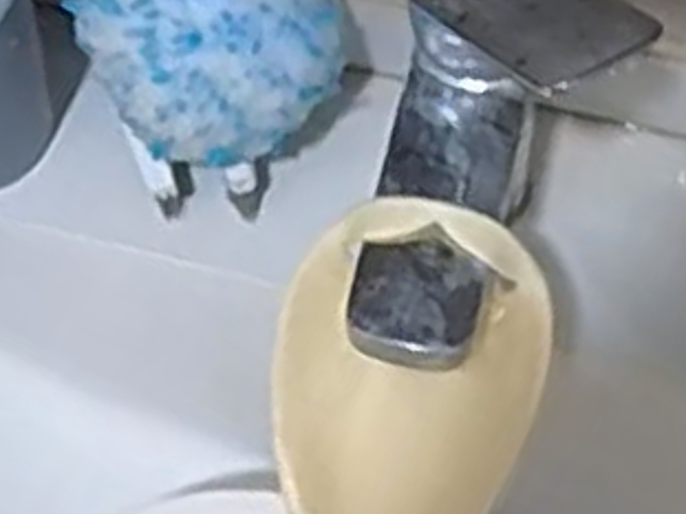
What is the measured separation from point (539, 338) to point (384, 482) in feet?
0.216

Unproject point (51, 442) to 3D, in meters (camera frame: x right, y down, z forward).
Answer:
(-0.139, 0.088, 0.709)

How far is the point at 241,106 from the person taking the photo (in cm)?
52.4

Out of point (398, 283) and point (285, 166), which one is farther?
point (285, 166)

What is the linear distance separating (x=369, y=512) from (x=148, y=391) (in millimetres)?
277

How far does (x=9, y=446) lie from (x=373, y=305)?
316mm

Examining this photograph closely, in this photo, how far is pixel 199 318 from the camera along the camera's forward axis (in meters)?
0.718

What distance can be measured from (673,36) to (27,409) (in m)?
0.352

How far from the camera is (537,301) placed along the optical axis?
1.514ft

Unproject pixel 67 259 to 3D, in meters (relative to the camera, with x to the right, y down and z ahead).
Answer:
(-0.131, 0.001, 0.694)

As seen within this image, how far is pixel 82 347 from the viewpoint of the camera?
707mm

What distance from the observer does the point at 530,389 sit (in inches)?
17.82

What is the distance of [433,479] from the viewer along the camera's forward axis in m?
0.461

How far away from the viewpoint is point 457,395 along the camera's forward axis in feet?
1.522

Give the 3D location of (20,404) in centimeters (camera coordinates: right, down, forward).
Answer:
(-15.3, 6.9, 70.1)

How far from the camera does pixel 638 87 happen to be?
55.4 centimetres

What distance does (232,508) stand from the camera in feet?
1.960

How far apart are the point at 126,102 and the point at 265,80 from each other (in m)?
0.053
